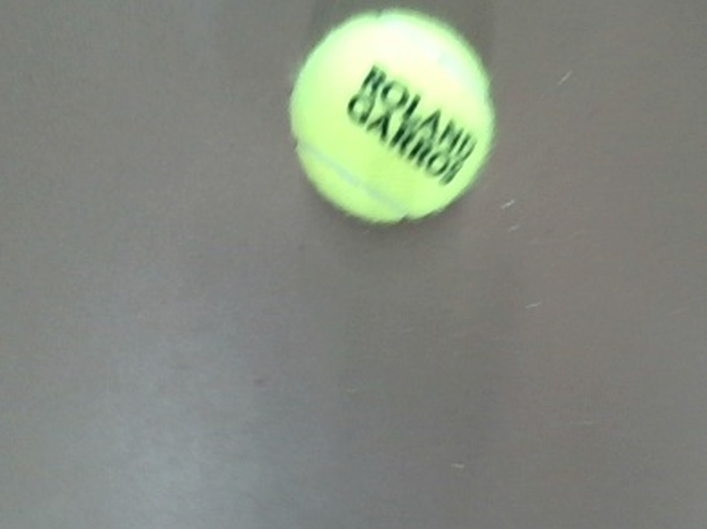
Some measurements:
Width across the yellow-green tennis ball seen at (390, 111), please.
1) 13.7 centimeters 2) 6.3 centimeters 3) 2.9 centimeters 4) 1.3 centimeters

2) 6.3 centimeters

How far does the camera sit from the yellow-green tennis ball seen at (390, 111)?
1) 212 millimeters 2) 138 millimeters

1) 212 millimeters

